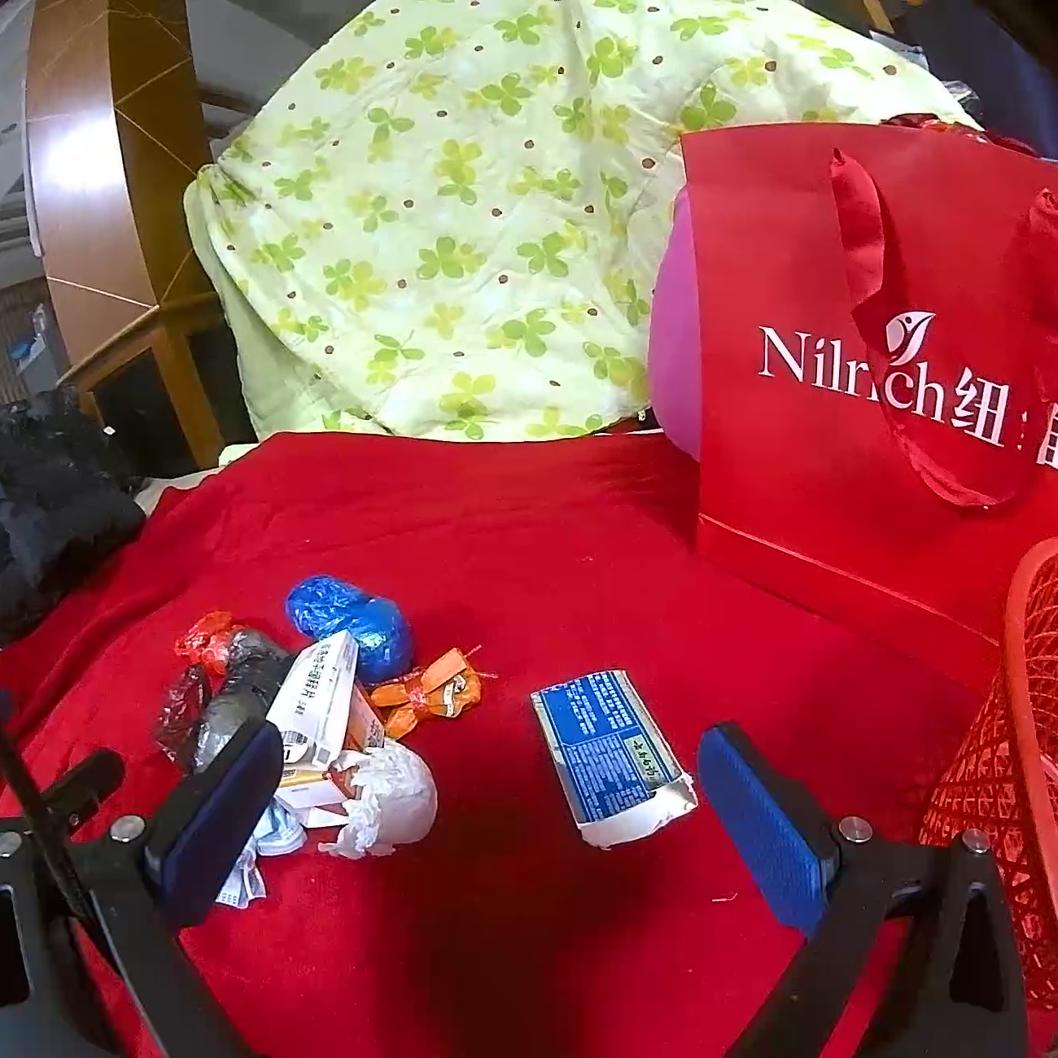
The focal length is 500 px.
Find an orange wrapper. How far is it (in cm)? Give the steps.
Location: (444, 688)
Opposite edges: (415, 669), (438, 715)
Span in pixels = √((438 − 415)² + (715 − 669)²) = 51 px
Actual span ≈ 3.4 cm
Depth = focal length × actual span ÷ span in pixels = 500 × 3.4 ÷ 51 = 33.3 cm
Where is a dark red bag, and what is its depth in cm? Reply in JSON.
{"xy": [837, 339], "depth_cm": 21.8}
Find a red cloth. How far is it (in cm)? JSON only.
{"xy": [499, 934], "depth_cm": 19.7}
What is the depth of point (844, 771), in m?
0.21
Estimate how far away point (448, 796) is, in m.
0.27
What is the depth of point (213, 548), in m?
0.65
